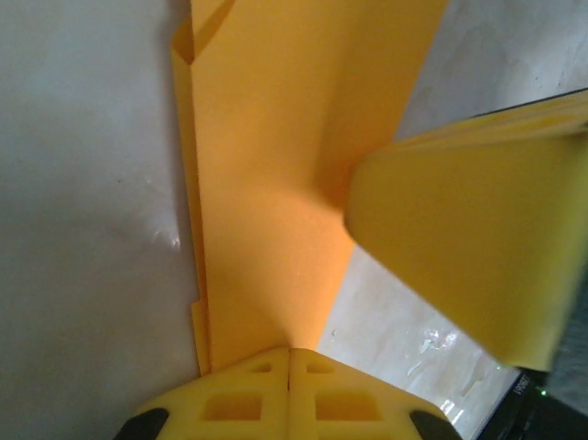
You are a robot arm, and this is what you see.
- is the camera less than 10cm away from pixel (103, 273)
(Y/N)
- Y
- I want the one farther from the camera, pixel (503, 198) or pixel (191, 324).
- pixel (191, 324)
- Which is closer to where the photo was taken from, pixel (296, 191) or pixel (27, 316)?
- pixel (27, 316)
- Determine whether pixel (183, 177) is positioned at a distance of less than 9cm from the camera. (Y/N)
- Y
